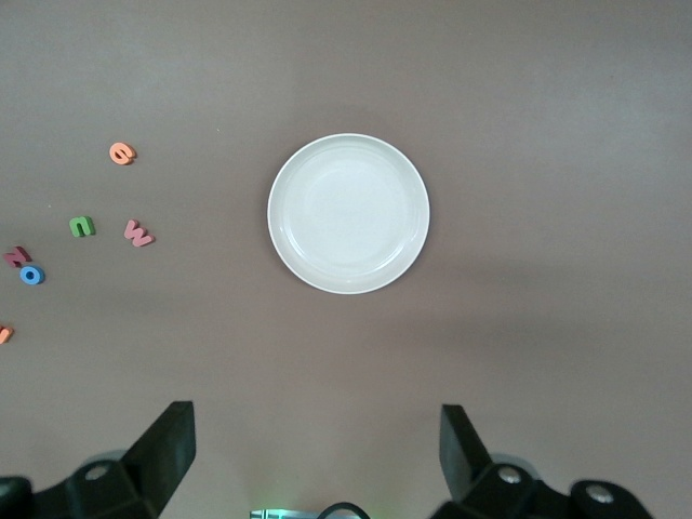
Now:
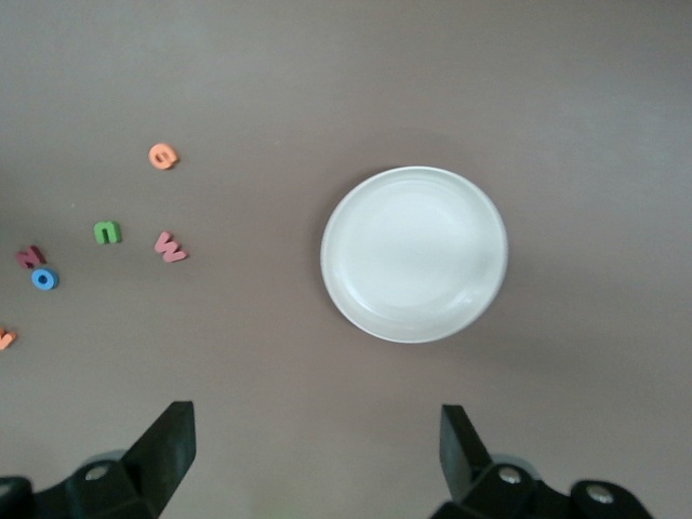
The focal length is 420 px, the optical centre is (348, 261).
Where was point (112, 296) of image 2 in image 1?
[93, 284]
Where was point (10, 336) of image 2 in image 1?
[7, 331]
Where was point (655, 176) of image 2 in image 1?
[553, 120]
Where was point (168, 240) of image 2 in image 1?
[135, 227]
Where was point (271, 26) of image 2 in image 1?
[200, 29]
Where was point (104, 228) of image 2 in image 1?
[78, 223]
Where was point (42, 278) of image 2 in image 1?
[30, 274]
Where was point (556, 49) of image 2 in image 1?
[447, 19]
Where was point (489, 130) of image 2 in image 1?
[400, 96]
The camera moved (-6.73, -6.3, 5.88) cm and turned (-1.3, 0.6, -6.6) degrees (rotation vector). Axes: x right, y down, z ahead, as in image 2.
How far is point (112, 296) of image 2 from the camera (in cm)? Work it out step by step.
Same point in image 1: (93, 284)
Lens distortion: small
Corrected for the turn = (93, 284) rotated by (1.3, -0.6, 6.6) degrees = (87, 245)
Shift in y = 245 - 296 = -51 px
Pixels from centre = 245 - 261 = -16 px
Depth = (focal length × move down - pixels from centre × move ahead) / shift = (420 × (-6.3) - (-16) × 5.88) / (-51) = (-2646 - (-94.08)) / (-51) = -2551.92 / (-51) = 50.0 cm
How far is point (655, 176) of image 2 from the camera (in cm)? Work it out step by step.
Same point in image 1: (553, 120)
Lens distortion: small
Corrected for the turn = (553, 120) rotated by (1.3, -0.6, 6.6) degrees = (564, 134)
Shift in x = 564 - 655 = -91 px
Pixels from centre = 564 - 348 = 216 px
Depth = (focal length × move right - pixels from centre × move ahead) / shift = (420 × (-6.73) - 216 × 5.88) / (-91) = (-2826.6 - 1270.08) / (-91) = -4096.68 / (-91) = 45.0 cm
